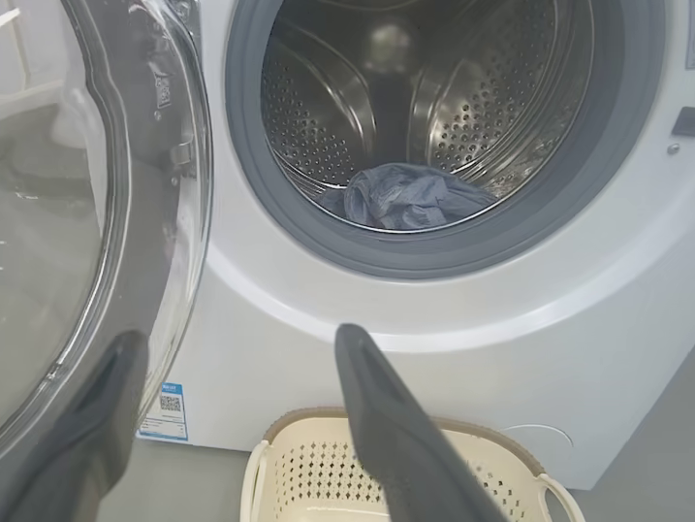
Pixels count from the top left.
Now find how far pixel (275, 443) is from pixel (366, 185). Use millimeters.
I'd say 306 mm.
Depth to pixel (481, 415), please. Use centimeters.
Roughly 54.1 cm from the viewpoint.
